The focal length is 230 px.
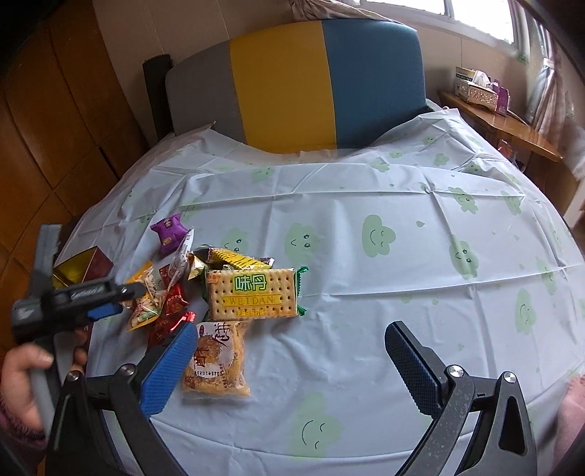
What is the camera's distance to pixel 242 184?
38.5cm

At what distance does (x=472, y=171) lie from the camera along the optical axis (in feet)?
1.20

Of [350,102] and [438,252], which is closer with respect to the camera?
[438,252]

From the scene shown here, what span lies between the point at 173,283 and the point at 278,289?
129 millimetres

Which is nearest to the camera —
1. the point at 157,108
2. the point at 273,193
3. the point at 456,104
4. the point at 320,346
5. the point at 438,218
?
the point at 320,346

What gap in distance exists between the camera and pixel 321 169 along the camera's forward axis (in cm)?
37.5

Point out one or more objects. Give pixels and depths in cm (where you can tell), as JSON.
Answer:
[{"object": "yellow cake packet", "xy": [216, 363], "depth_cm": 18.6}, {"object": "WEIDAN cracker packet", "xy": [252, 298], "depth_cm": 21.5}, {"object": "tissue box", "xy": [479, 88]}]

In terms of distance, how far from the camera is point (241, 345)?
0.20 metres

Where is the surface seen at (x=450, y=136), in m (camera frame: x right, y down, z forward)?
(0.472, -0.351, 0.466)

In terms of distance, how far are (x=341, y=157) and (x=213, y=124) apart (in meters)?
0.55

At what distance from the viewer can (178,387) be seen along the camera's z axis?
0.19m

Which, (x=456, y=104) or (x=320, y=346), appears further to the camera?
(x=456, y=104)

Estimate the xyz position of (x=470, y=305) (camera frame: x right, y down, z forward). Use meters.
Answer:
(0.203, 0.055, 0.190)

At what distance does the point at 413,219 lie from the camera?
0.907ft

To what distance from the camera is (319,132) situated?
78.1 cm

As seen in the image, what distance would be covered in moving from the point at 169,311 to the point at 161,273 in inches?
2.52

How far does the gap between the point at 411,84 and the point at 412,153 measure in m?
0.34

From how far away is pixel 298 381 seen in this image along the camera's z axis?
7.29 inches
